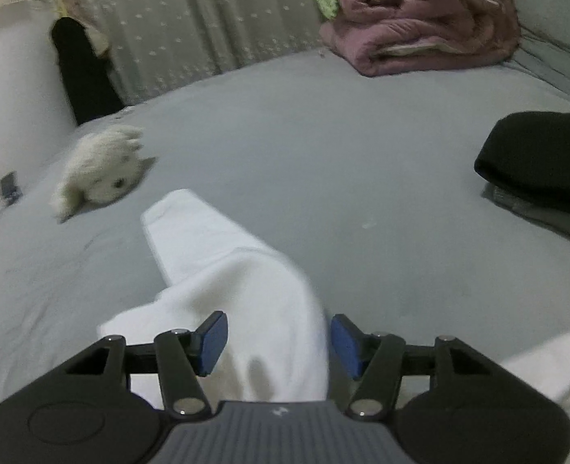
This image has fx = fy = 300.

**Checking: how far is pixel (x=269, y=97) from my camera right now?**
about 0.648 m

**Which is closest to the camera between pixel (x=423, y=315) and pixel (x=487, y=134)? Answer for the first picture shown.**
pixel (x=423, y=315)

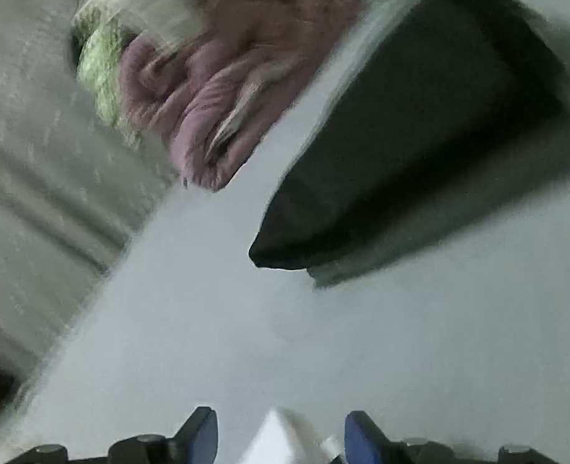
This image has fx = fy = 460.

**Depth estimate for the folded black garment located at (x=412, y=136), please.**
about 0.224 m

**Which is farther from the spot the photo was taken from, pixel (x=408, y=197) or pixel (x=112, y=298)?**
pixel (x=112, y=298)

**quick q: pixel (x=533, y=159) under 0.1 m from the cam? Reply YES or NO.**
NO

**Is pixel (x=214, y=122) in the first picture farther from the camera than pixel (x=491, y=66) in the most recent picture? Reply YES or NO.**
YES

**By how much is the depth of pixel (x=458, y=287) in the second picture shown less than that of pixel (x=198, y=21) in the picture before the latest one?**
1.477 m

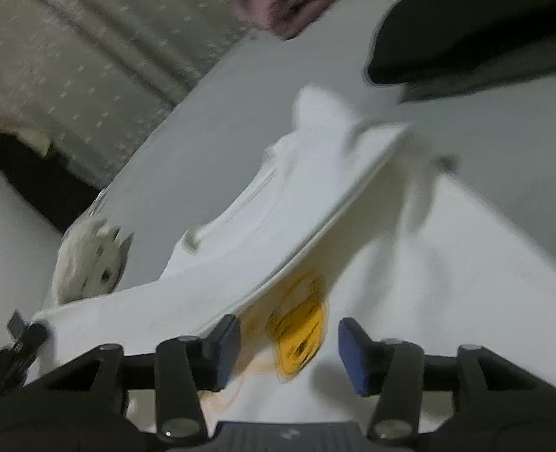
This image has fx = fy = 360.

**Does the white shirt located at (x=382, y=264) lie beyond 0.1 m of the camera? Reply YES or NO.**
YES

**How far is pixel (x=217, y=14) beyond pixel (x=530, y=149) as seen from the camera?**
about 1.730 m

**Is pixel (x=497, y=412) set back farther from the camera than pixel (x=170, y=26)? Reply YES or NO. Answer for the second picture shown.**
NO

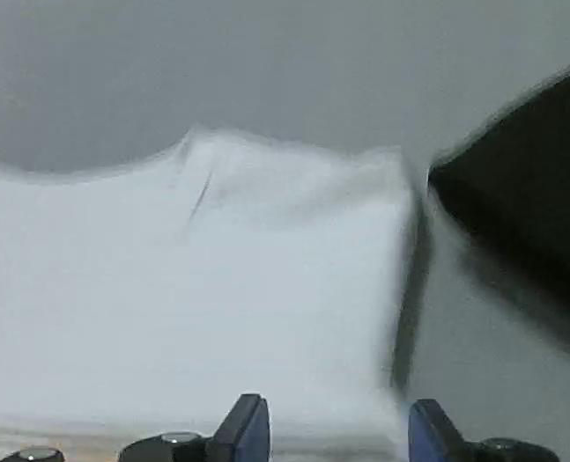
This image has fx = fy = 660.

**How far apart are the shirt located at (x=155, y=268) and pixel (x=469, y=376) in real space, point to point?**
about 0.128 m

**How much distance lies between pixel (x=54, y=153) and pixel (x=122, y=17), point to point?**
about 0.183 m

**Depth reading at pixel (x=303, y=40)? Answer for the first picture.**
about 1.816 m

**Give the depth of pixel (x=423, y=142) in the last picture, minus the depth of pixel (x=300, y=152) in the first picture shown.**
-0.082 m

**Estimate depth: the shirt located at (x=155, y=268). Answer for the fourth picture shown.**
about 0.260 m

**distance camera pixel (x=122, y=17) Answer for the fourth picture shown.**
about 0.485 m

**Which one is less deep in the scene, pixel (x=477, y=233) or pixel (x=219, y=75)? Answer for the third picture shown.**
pixel (x=477, y=233)

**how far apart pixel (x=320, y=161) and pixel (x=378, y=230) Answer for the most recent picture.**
about 0.062 m

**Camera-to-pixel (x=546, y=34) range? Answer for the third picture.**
about 0.141 m

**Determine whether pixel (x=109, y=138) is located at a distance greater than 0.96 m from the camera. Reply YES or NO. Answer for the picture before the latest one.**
YES

